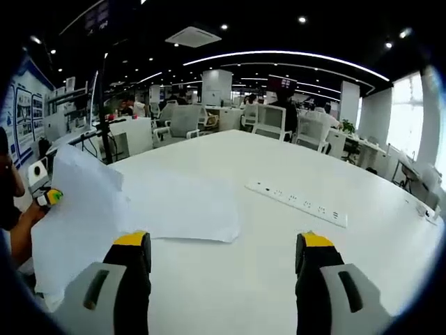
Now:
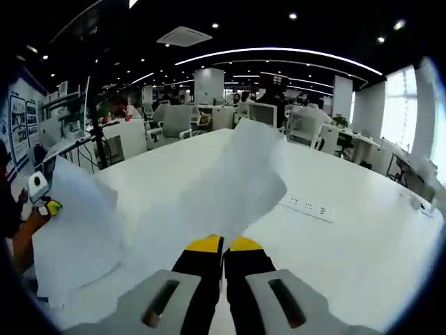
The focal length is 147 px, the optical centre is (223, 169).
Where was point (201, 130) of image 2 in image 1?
[207, 130]
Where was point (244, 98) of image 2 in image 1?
[251, 100]
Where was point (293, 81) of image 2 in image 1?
[300, 85]
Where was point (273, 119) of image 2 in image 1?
[281, 122]
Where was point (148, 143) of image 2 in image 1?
[154, 141]
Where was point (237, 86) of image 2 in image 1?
[244, 89]
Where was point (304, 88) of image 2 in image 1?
[311, 92]
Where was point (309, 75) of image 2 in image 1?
[317, 80]
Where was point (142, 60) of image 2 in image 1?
[150, 59]
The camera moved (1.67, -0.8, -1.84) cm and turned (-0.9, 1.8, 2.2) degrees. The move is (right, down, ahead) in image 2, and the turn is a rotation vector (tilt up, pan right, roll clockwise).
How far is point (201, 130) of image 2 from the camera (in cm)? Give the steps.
In image 1: (207, 130)
Lens distortion: small
Corrected for the turn = (207, 130) rotated by (0.9, -1.8, -2.2) degrees = (201, 128)
Parallax in y = 128 - 130 = -2 px, too small to triangulate
Estimated depth ≈ 351.5 cm
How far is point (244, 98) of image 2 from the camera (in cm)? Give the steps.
In image 1: (251, 100)
Lens distortion: too large to triangulate
Estimated depth ≈ 374.6 cm
